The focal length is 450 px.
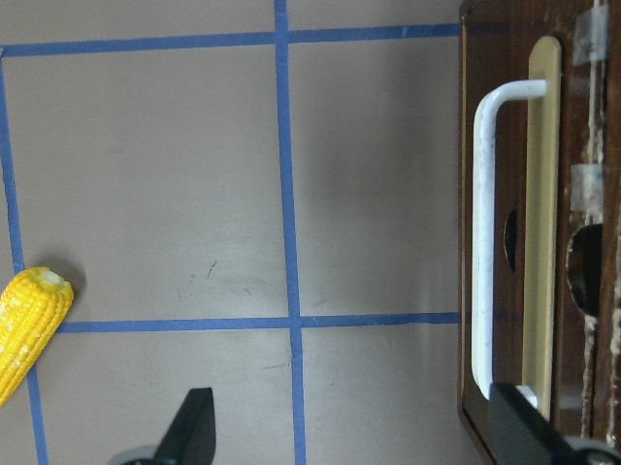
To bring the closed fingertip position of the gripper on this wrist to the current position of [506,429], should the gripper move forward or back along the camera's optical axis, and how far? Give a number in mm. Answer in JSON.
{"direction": "back", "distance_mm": 29}

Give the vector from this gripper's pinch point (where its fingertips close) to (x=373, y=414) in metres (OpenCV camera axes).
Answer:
(0.041, 0.103, 0.240)

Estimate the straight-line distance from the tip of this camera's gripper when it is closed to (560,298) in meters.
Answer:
0.116

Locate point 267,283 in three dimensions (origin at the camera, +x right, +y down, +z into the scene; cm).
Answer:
(-3.9, 4.2, 38.8)

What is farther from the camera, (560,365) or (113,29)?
(113,29)

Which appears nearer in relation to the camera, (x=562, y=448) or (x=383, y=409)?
(x=562, y=448)

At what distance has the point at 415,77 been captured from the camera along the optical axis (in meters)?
0.363

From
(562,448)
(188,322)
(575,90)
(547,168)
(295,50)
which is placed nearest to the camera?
(562,448)

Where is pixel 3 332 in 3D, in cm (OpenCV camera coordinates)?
(-24.1, 7.7, 34.9)

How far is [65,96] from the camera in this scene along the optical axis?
1.222 feet

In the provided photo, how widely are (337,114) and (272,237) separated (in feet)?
0.379

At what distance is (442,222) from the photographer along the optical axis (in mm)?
378

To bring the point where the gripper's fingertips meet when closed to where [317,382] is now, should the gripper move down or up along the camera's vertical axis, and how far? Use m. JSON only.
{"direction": "down", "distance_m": 0.074}

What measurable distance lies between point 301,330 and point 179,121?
0.205 m

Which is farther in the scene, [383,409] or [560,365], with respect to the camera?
[383,409]

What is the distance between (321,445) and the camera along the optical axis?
40.6 cm

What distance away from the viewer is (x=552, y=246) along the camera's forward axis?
20.9 cm

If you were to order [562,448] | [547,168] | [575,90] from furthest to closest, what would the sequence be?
[547,168]
[575,90]
[562,448]

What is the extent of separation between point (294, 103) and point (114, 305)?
0.769ft

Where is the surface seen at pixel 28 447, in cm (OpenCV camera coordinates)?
(-26.3, 19.7, 41.3)

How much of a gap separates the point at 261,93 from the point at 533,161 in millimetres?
223

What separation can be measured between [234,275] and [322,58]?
0.639 ft

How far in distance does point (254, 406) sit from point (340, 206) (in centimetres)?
19.4

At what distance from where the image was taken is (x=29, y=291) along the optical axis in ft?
1.147

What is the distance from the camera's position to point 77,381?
404mm

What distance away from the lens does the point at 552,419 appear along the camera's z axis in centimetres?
21.8

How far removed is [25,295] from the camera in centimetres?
34.8
